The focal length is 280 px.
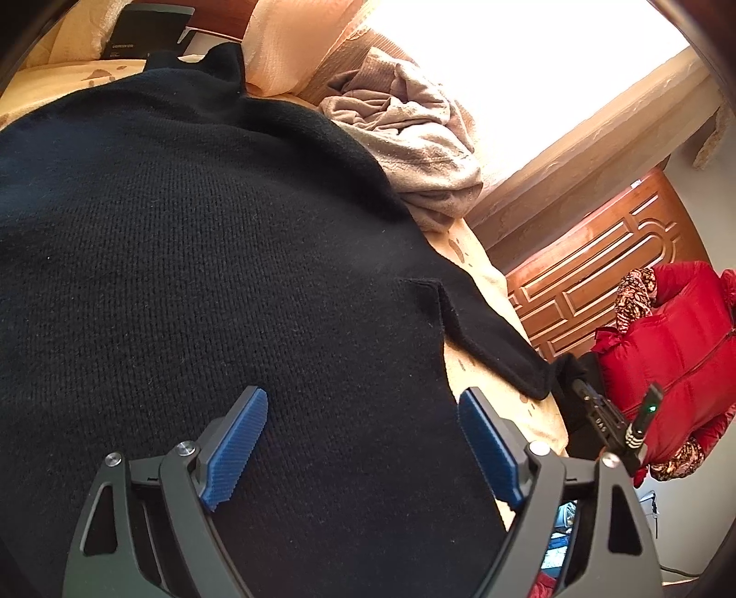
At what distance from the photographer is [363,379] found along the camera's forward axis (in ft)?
0.501

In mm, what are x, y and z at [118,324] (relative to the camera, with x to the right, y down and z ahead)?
(-98, 5, 83)

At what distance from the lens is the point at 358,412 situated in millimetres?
141

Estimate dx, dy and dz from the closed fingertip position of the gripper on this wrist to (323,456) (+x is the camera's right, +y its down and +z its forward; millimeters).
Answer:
(-18, 31, -14)

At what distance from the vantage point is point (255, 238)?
0.490 ft

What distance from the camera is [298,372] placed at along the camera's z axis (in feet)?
0.427

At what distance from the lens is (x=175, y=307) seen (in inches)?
4.07

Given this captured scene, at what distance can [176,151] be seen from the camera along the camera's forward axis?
0.440 feet

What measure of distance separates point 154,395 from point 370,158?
23.2cm

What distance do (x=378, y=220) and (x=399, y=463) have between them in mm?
192

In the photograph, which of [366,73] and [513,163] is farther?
[513,163]

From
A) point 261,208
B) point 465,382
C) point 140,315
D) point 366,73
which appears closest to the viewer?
point 140,315

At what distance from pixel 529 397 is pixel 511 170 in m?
0.407

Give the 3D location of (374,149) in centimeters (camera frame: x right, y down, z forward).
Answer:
(1.2, -16.2, 24.9)

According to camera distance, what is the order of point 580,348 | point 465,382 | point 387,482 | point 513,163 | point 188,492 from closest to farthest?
point 188,492 < point 387,482 < point 465,382 < point 513,163 < point 580,348

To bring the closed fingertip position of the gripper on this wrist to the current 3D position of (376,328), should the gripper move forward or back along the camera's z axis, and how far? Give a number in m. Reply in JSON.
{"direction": "forward", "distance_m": 0.046}

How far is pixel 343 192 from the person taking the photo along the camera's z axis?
0.220 meters

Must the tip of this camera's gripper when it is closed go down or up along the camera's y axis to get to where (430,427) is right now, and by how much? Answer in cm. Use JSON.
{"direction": "down", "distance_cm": 4.0}

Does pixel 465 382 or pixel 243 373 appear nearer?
pixel 243 373

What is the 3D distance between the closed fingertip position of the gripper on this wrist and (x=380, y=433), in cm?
3.4

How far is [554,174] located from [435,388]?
0.719 m

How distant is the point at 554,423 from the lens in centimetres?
34.0

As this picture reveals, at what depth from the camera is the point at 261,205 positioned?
6.30 inches

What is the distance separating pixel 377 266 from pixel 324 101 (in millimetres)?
251

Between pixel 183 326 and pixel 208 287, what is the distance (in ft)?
0.077

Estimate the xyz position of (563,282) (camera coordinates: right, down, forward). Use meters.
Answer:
(1.344, -0.197, 1.545)

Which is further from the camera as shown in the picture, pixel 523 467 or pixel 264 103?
pixel 264 103
